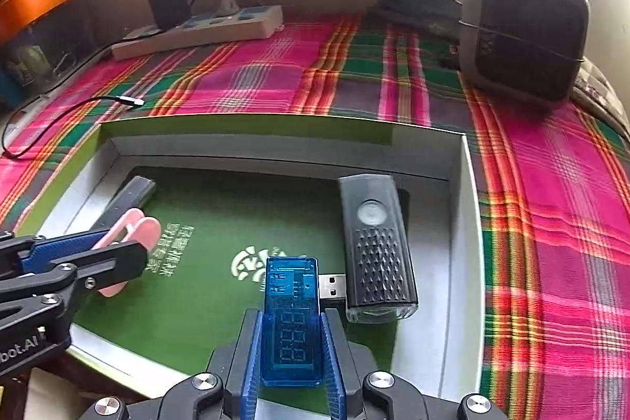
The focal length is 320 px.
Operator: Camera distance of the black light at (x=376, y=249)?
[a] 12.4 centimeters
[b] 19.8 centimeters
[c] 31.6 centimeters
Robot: [a] 12.4 centimeters
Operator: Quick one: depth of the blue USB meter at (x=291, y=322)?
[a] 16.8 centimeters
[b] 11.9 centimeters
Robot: [b] 11.9 centimeters
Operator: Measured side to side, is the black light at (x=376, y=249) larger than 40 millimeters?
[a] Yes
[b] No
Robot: [b] No
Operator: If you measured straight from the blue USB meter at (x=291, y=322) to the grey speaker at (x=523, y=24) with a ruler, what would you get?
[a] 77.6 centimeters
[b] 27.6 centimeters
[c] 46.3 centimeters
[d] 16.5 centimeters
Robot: [b] 27.6 centimeters
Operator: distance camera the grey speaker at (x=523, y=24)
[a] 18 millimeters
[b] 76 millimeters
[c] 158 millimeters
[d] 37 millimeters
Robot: [c] 158 millimeters
